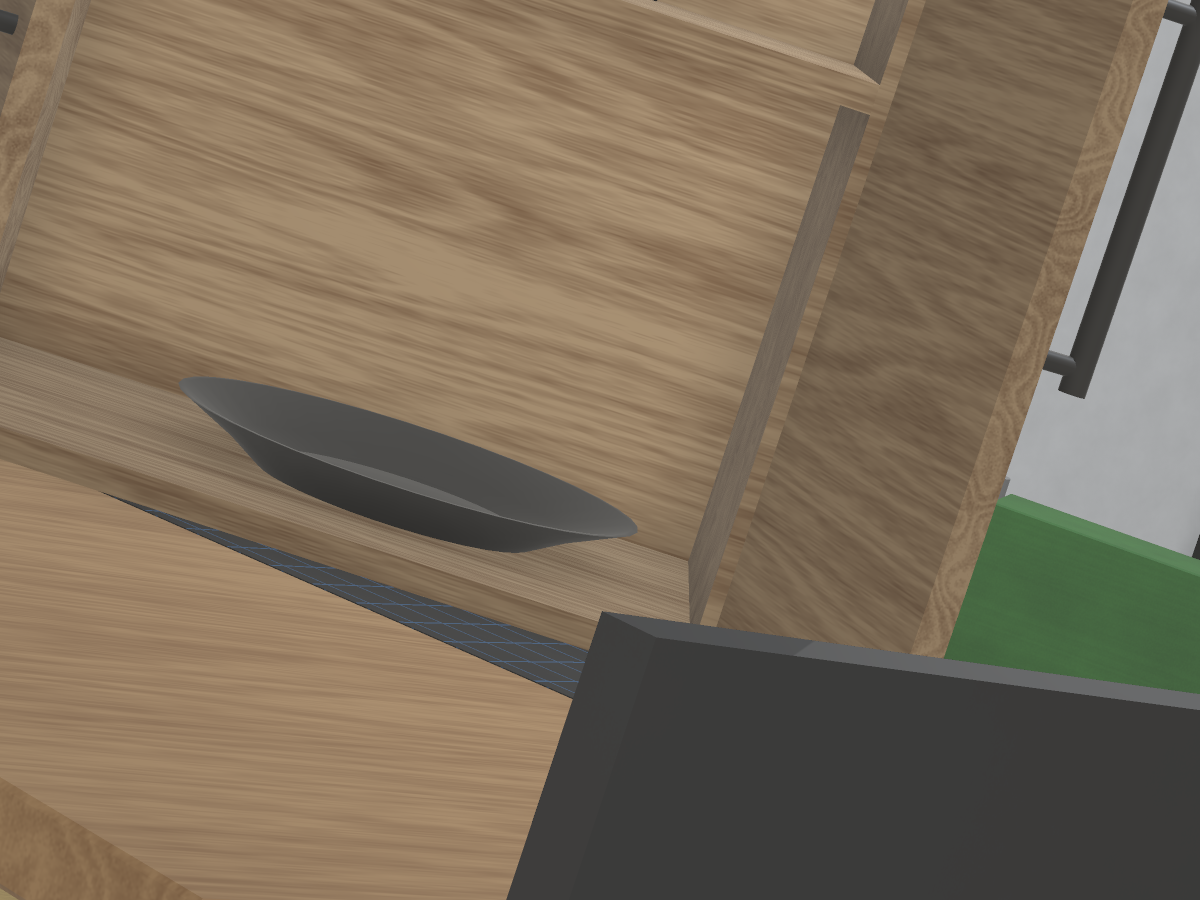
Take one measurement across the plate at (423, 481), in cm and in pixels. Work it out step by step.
True size ≈ 18.2 cm
Edges: (204, 411), (600, 539)
Size in pixels = sqrt((600 - 204)^2 + (539 - 411)^2) = 416 px
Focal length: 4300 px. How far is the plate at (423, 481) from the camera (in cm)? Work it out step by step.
Depth = focal length * true size / size in pixels = 4300 * 18.2 / 416 = 188.1 cm
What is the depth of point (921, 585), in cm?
163.9
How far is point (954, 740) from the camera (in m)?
1.204
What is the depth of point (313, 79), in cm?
204.1
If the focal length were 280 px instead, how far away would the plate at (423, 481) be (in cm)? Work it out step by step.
Depth = focal length * true size / size in pixels = 280 * 18.2 / 416 = 12.2 cm
